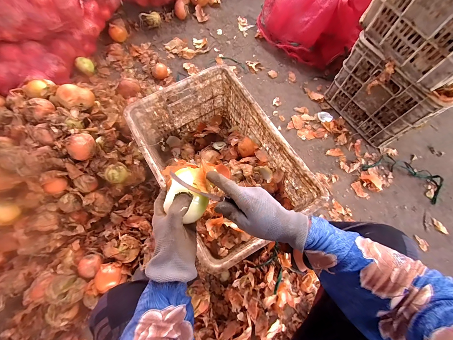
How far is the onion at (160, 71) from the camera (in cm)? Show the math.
Opposite edges: (159, 62), (159, 80)
True size ≈ 8.0 cm
Size in the image = 80 - 62 = 18 px
Focal length ≈ 200 px
Depth = focal length * true size / size in the image = 200 * 8.0 / 18 = 88.9 cm
